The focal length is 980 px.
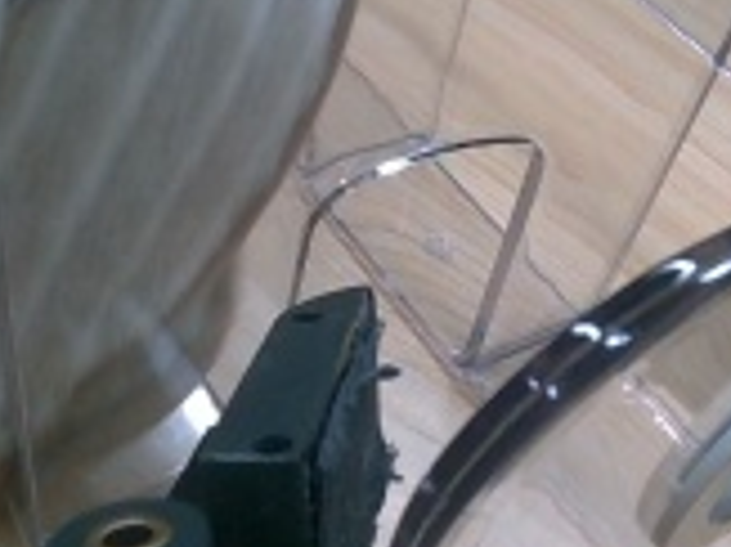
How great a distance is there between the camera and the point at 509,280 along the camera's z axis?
268 mm

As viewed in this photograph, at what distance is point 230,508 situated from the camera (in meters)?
0.074

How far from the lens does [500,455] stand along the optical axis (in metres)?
0.069

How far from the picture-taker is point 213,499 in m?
0.074

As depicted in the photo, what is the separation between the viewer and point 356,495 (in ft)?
0.284

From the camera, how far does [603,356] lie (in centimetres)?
6.8

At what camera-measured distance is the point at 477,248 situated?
27.6 centimetres

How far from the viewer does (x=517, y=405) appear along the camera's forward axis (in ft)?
0.225
